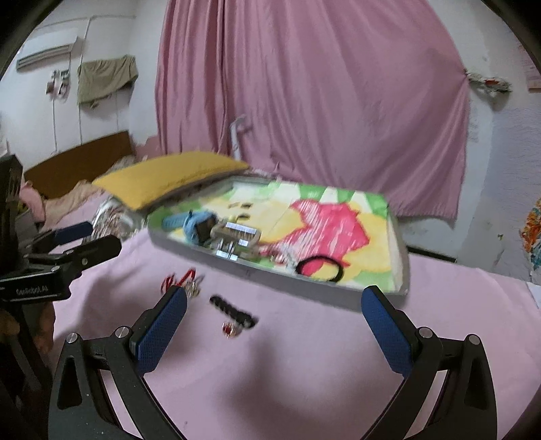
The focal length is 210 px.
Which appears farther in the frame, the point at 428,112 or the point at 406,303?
the point at 428,112

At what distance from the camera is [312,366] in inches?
5.57

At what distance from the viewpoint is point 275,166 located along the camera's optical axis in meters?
1.402

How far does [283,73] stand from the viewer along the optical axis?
1040mm

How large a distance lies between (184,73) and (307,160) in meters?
1.283

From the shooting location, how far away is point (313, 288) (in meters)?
0.187

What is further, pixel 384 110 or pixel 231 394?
pixel 384 110

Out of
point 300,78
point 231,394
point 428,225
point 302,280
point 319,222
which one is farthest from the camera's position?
point 428,225

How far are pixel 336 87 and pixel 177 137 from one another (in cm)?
142.3

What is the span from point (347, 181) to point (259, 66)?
3.175 ft

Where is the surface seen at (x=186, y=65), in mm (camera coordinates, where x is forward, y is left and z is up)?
(1216, 705, 1340)

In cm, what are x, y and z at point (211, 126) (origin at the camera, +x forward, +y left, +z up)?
(143.9, 47.1, 79.5)

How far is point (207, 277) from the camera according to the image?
9.12 inches

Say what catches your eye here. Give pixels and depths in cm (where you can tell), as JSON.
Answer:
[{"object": "small red ring", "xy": [229, 329]}, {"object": "black hair tie", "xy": [320, 269]}, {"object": "blue watch", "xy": [198, 223], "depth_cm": 26.3}, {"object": "grey tray", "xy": [189, 249], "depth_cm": 23.7}, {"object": "red cord bracelet", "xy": [181, 281]}]

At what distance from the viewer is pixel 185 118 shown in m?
1.501

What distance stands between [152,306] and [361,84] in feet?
4.200

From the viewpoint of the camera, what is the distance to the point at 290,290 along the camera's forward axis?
20.5cm

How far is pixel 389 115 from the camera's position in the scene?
896mm
